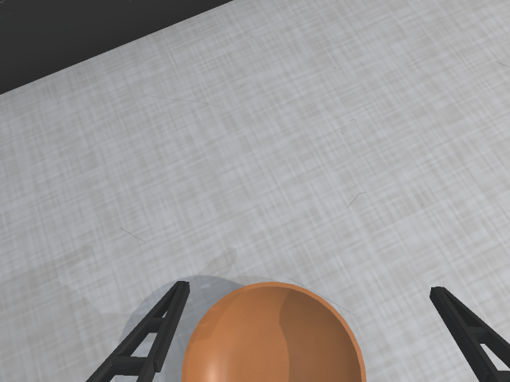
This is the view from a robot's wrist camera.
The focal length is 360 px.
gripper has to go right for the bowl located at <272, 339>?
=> Nope.
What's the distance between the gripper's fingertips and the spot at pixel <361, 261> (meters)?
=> About 0.157 meters.
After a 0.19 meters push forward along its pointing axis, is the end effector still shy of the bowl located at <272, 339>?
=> Nope.
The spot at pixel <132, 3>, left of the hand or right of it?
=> Pretty sure it's left.
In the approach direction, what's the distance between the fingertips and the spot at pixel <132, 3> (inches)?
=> 9.2 inches or so.
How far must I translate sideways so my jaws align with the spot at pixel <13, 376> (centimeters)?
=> Roughly 20.1 centimeters to the left for the spot at pixel <13, 376>.
